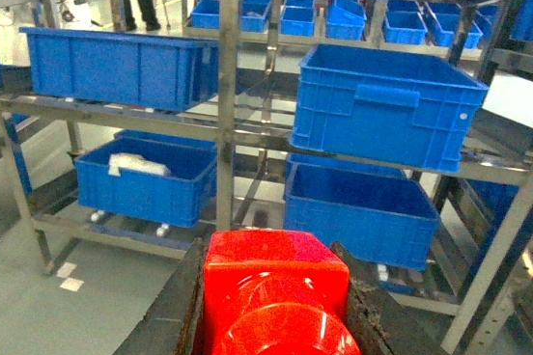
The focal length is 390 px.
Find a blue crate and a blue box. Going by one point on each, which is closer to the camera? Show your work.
Blue crate: at (390, 106), depth ~ 69.2 cm
Blue box: at (160, 72), depth ~ 93.4 cm
Comparison: 69.2 < 93.4
Answer: blue crate
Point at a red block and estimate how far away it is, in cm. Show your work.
Location: (276, 286)
Edges: (205, 309), (345, 309)
Size in pixels = 345 - 205 = 140 px
True size ~ 3.0 cm
Distance from the camera = focal length * true size / size in pixels = 390 * 3.0 / 140 = 8.4 cm
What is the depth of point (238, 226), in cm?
125.1
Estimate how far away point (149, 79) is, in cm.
95.0
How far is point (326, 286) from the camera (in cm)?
8.4
